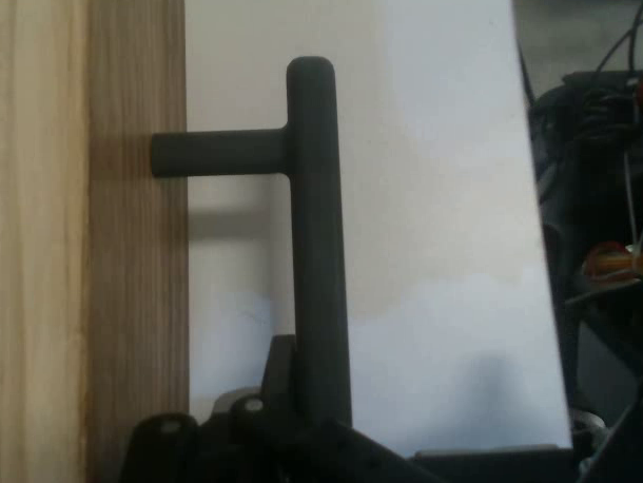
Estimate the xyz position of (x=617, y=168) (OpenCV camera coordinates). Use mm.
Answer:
(306, -76, 667)

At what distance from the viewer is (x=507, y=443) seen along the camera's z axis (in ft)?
0.79

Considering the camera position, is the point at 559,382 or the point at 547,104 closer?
the point at 559,382

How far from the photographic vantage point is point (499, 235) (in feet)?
0.83

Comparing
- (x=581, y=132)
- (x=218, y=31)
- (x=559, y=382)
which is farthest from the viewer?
(x=581, y=132)

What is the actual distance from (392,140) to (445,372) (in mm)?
94

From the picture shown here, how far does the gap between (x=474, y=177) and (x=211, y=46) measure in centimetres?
12.1

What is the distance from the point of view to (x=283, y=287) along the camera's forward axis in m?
0.25

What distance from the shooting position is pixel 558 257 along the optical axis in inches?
25.99

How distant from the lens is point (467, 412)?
9.56 inches

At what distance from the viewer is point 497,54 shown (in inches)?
10.42

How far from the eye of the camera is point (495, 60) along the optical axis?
0.26 meters

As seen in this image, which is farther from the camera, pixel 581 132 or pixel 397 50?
pixel 581 132

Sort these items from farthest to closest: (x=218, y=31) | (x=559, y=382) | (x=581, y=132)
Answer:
(x=581, y=132) → (x=218, y=31) → (x=559, y=382)

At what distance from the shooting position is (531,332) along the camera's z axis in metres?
0.25

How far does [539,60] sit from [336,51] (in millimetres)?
675

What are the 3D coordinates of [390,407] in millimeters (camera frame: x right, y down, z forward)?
(26, 63, 243)

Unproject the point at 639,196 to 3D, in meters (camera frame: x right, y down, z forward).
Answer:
(0.327, -0.046, 0.662)

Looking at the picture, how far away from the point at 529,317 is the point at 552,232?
44.8 centimetres

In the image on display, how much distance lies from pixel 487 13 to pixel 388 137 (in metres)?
0.07

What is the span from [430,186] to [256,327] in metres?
0.09

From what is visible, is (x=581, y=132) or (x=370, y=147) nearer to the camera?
(x=370, y=147)

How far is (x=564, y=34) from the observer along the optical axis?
0.86 meters
